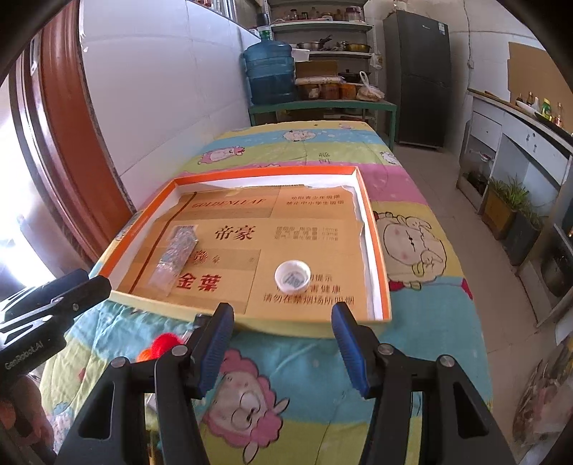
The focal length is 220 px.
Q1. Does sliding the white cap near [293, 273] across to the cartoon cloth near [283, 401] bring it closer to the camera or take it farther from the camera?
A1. Closer.

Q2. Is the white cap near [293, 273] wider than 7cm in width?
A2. Nope.

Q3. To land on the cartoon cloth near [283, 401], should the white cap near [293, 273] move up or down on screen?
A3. Down.

